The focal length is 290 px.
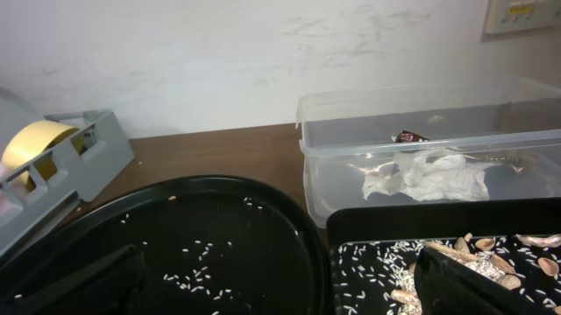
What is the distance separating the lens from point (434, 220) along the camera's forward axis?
294mm

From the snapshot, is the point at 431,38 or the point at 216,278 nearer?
the point at 216,278

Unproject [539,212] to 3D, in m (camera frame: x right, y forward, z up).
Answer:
(0.254, 0.274, -0.054)

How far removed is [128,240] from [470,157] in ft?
1.324

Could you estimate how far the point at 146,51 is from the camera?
56.6 centimetres

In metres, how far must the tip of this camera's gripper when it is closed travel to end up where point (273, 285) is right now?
0.199

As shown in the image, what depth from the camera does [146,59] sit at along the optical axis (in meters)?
0.574

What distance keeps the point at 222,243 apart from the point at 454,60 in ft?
1.765

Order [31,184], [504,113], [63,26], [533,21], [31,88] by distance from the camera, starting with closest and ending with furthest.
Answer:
[31,184] → [504,113] → [533,21] → [63,26] → [31,88]

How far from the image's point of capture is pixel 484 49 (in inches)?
20.81

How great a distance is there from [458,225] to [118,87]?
25.70 inches

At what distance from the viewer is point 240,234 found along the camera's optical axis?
1.116 ft

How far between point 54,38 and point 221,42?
0.337m

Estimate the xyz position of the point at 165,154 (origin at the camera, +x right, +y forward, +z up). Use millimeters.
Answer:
(-227, 572, 5)

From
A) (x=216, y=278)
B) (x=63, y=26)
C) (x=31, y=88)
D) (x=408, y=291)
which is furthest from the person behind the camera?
(x=31, y=88)

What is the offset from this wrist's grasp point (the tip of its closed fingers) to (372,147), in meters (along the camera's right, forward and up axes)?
(0.092, 0.183, 0.044)

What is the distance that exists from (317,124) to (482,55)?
361 mm

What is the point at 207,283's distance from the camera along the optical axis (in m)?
0.286

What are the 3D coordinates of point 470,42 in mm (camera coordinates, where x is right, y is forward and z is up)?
(358, 524, 213)

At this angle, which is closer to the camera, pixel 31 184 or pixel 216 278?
pixel 216 278

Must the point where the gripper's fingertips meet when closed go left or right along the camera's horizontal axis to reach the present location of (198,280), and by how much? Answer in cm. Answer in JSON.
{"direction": "left", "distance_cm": 8.1}

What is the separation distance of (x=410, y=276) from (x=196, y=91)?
0.514 meters

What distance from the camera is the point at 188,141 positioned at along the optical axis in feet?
2.015

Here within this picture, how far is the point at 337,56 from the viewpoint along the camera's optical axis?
1.809ft

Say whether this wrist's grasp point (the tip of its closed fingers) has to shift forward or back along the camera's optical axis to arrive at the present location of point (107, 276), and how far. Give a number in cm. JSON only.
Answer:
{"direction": "back", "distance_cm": 1.9}

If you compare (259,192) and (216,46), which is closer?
(259,192)

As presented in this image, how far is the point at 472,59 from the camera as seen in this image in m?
0.539
